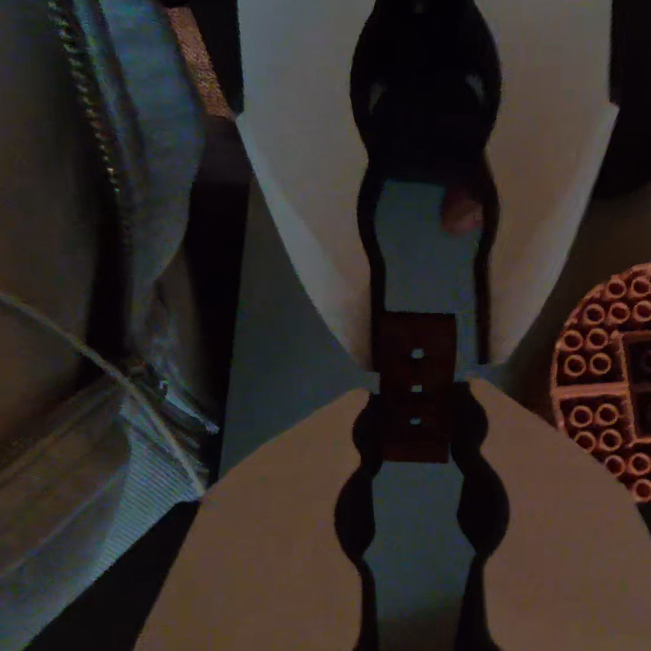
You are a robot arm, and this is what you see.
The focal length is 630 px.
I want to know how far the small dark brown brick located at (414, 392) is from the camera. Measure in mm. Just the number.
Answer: 131
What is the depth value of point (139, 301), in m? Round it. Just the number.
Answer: 0.22
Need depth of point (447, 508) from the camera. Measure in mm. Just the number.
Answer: 227
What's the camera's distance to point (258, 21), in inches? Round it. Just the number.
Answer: 5
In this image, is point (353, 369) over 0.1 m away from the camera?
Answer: yes
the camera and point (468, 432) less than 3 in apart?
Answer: no
